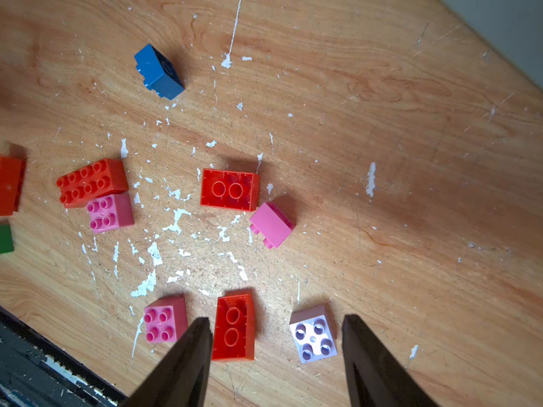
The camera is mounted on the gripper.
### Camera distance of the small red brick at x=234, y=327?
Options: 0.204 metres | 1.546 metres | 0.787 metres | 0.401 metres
0.204 metres

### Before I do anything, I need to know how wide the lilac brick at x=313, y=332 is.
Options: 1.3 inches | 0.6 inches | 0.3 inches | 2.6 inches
1.3 inches

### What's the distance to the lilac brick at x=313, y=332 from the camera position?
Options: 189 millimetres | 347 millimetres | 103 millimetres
189 millimetres

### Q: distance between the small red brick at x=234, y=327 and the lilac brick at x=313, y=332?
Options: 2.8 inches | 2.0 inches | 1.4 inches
2.8 inches

